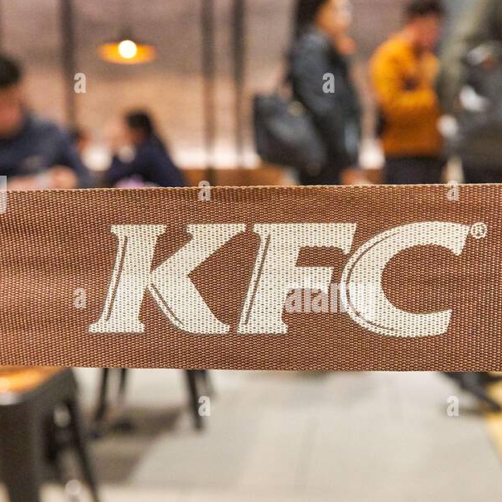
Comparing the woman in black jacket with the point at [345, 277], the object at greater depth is the woman in black jacket.
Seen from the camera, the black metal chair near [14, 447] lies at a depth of 1.70 m.
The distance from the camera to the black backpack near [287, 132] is 3.06 m.
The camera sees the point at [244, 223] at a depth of 1.01 m.
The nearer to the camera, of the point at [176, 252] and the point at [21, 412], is the point at [176, 252].
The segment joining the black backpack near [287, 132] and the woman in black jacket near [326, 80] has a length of 0.27 m.
